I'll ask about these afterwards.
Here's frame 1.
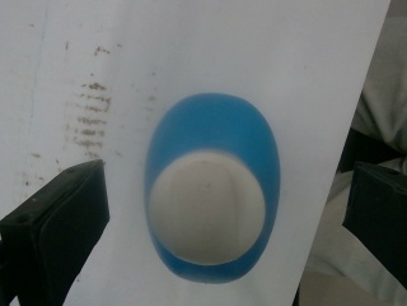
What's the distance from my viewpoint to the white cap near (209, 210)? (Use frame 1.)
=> roughly 2.8 inches
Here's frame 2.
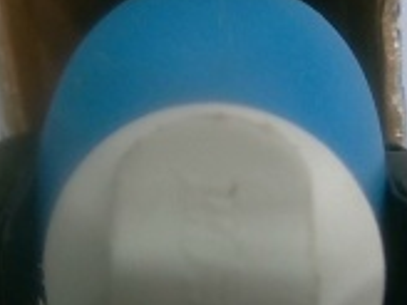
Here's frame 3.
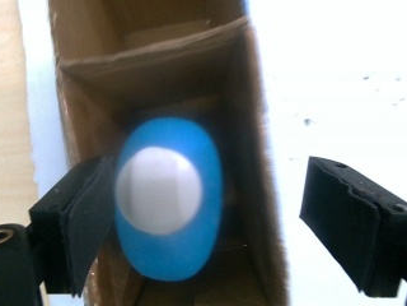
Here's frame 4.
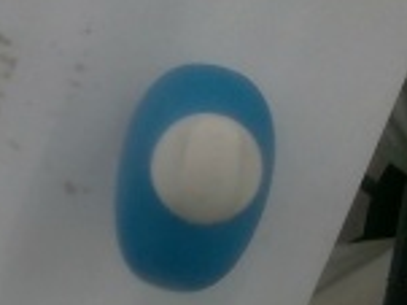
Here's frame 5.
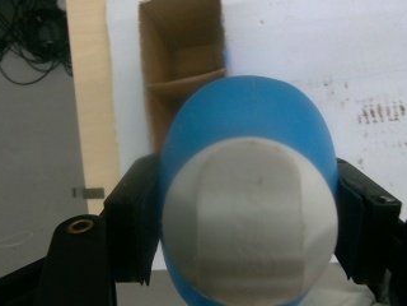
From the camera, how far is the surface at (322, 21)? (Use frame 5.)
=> roughly 17.4 inches
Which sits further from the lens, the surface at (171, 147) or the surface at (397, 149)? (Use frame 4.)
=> the surface at (397, 149)
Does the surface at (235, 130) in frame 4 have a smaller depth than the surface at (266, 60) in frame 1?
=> yes
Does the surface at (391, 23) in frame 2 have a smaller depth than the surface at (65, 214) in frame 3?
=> no
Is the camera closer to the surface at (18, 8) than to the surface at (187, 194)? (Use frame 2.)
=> no
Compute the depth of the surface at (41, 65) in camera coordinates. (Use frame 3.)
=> roughly 12.2 inches
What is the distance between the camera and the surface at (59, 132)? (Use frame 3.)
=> roughly 12.0 inches
